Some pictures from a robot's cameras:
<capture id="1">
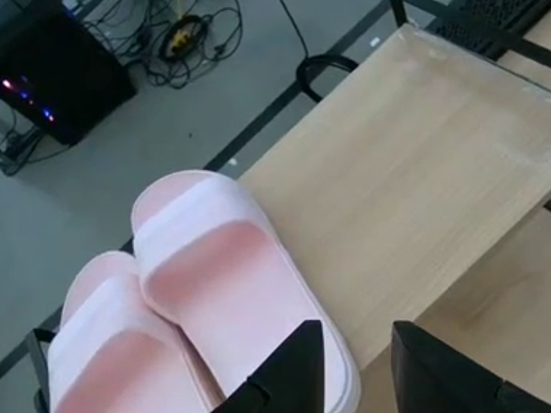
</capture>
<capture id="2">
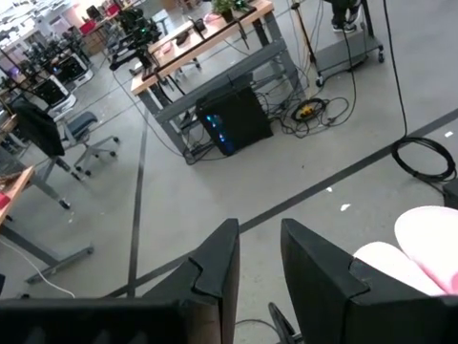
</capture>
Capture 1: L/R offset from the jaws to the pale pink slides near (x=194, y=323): Left: 0.091 metres
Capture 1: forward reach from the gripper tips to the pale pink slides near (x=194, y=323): 0.188 metres
